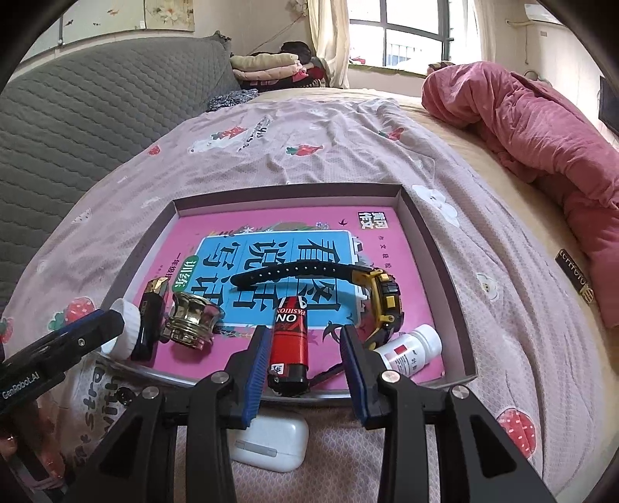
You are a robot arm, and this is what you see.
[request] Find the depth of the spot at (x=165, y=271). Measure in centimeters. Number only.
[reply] 22.6
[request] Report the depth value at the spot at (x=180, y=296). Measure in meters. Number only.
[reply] 0.149
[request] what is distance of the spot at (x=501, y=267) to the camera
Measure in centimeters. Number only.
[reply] 20.7
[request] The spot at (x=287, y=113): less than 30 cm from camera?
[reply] No.
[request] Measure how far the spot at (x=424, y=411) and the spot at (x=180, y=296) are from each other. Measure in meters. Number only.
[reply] 0.157
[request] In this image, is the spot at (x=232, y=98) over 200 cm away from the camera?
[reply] No.
